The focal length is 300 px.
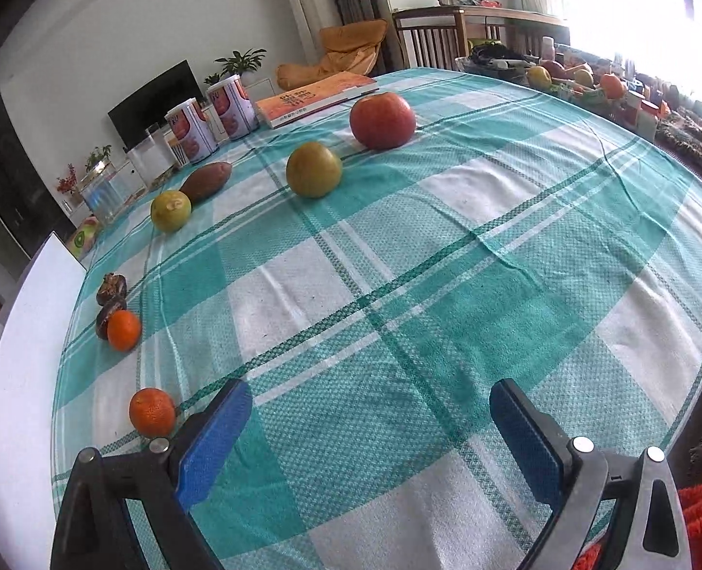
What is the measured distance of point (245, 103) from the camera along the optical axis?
0.443 metres

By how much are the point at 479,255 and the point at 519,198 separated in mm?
72

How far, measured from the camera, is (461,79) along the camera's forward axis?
434 mm

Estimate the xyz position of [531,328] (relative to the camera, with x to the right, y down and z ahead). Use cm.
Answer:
(9.1, 2.1, 13.1)

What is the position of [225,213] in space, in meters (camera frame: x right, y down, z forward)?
(-0.133, -0.076, 0.290)

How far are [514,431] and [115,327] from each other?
27.6cm

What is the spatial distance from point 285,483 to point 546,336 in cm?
14.7

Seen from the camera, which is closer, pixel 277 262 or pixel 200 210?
pixel 277 262

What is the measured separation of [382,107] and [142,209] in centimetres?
43.3

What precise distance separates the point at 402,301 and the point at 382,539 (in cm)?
12.2

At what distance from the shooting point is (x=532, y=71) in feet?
1.528

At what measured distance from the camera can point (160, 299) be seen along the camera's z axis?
0.231 m

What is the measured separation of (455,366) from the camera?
13.1 centimetres

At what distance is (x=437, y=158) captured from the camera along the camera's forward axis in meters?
0.254

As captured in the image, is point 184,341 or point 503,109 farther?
point 503,109

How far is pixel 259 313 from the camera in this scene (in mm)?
187

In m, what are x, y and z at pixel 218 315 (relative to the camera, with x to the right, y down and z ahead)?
(-0.093, 0.021, 0.195)

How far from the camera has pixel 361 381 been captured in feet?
0.453

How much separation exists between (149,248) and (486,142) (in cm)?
40.0

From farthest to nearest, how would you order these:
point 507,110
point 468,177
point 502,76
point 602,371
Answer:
point 502,76
point 507,110
point 468,177
point 602,371

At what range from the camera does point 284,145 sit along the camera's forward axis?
0.373m

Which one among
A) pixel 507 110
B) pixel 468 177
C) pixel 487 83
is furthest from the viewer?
pixel 487 83

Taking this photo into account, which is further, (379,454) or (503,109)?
(503,109)
